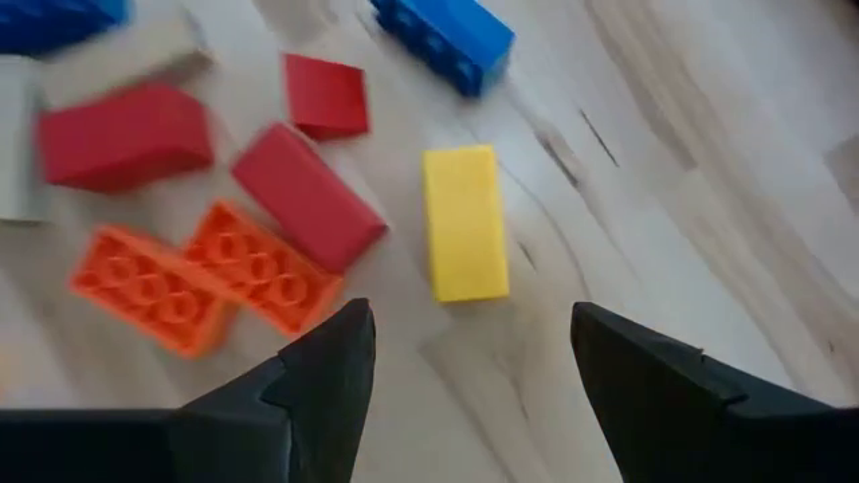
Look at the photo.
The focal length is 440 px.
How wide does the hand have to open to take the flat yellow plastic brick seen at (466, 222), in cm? 3.1 cm
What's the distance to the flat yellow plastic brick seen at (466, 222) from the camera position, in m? It's roughly 0.173 m from the lens.
